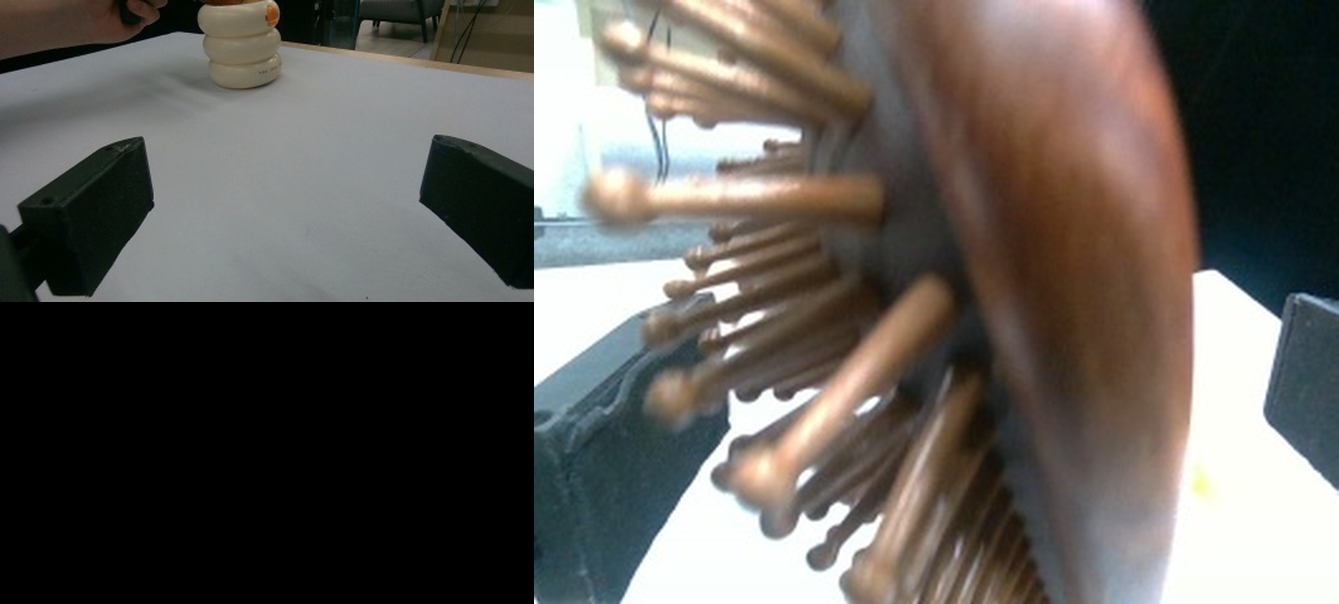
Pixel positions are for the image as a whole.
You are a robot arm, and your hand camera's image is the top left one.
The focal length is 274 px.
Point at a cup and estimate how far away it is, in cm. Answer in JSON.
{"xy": [242, 47], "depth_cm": 32.8}
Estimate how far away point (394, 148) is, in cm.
23.2
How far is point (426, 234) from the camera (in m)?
0.160
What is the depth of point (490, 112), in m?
0.267
